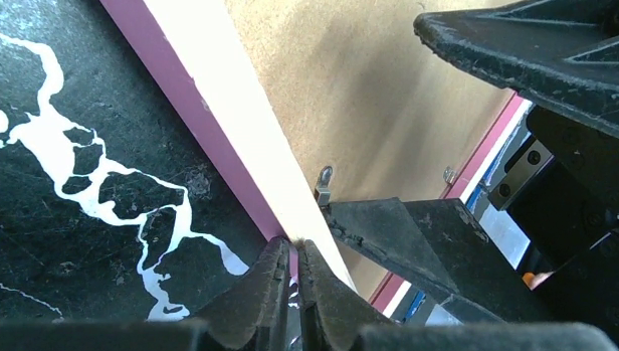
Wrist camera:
Q: I need the actual distance from the point at (71,77) to the point at (554,301), not the on-screen one. Report lengths in mm. A rough figure will do.
A: Approximately 181 mm
Q: Estimate depth: the small metal clip at pixel (324,182). Report lengths in mm. A rough figure will do.
A: Approximately 164 mm
Q: Depth to the point at (389,139), please. Report lengths in mm. A rough figure will do.
A: Approximately 190 mm
Q: Which is closer to where the photo was taken from, the point at (71,77) or the point at (333,135)?
A: The point at (71,77)
Q: depth from camera for the point at (233,176)
Report lengths in mm. A rough figure will do.
A: Approximately 126 mm
Q: Find the distance between the point at (429,310) and the camera. Report lengths in mm. A rough figure will do.
A: Approximately 395 mm
Q: Which is at a greater distance from the camera, the point at (554,301) or the point at (319,5)?
A: The point at (554,301)
Q: Work out how far the point at (319,5) is from the small metal clip at pixel (324,182). Report lengths in mm. A rough figure will do.
A: Approximately 63 mm
